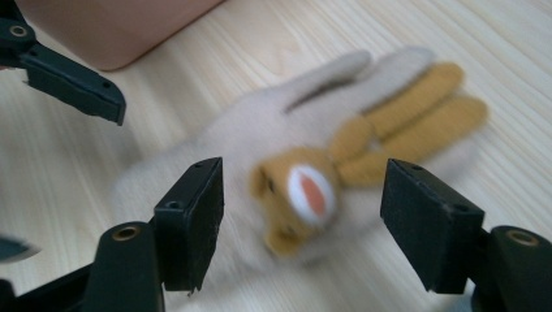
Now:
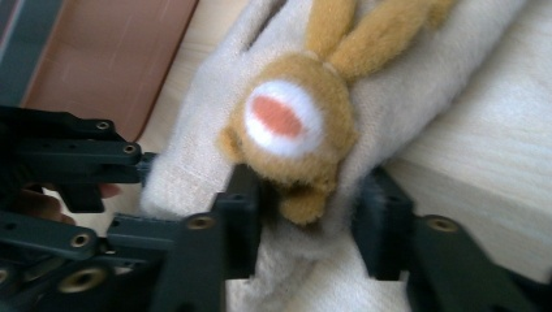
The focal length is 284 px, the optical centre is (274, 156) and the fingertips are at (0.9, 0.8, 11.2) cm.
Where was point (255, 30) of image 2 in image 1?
[298, 100]
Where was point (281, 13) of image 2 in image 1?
[320, 102]
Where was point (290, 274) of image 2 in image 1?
[238, 272]
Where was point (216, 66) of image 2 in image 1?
[260, 109]
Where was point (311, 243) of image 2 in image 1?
[268, 261]
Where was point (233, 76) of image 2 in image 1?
[270, 127]
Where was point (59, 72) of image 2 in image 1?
out of view
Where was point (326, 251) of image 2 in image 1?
[274, 271]
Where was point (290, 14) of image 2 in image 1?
[325, 110]
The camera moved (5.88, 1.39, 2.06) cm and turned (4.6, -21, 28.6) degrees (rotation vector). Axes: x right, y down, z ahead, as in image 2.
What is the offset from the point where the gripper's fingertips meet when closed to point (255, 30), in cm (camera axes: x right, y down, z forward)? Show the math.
In image 1: (298, 100)
Lens distortion: small
Without the rotation = (298, 100) rotated by (-4.6, 21, -28.6) degrees = (378, 87)
Disparity in x = 378 − 255 = 123 px
Pixels from centre = 378 − 274 = 104 px
Depth = (focal length × move right − pixels from centre × move ahead) / disparity = (284 × 5.88 − 104 × 2.06) / 123 = (1669.92 − 214.24) / 123 = 1455.68 / 123 = 11.8 cm
Right of the camera = (x − centre x) × depth / focal length = (255 − 274) × 11.8 / 284 = -0.8 cm
Down from the camera = (y − centre y) × depth / focal length = (30 − 156) × 11.8 / 284 = -5.2 cm
From the fingertips = (right, down, depth) − fingertips = (-0.8, -5.2, 11.8) − (0.9, 0.8, 11.2) = (-1.7, -6.0, 0.6) cm
If I closed now, would that point be between the fingertips? no
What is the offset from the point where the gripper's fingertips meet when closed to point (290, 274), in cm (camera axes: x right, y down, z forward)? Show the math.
In image 1: (238, 272)
Lens distortion: small
Without the rotation = (238, 272) rotated by (-4.6, 21, -28.6) degrees = (413, 283)
Disparity in x = 413 − 290 = 123 px
Pixels from centre = 413 − 274 = 139 px
Depth = (focal length × move right − pixels from centre × move ahead) / disparity = (284 × 5.88 − 139 × 2.06) / 123 = (1669.92 − 286.34) / 123 = 1383.58 / 123 = 11.2 cm
Right of the camera = (x − centre x) × depth / focal length = (290 − 274) × 11.2 / 284 = 0.6 cm
Down from the camera = (y − centre y) × depth / focal length = (274 − 156) × 11.2 / 284 = 4.7 cm
From the fingertips = (right, down, depth) − fingertips = (0.6, 4.7, 11.2) − (0.9, 0.8, 11.2) = (-0.3, 3.9, 0.0) cm
If I closed now, would that point be between the fingertips? no
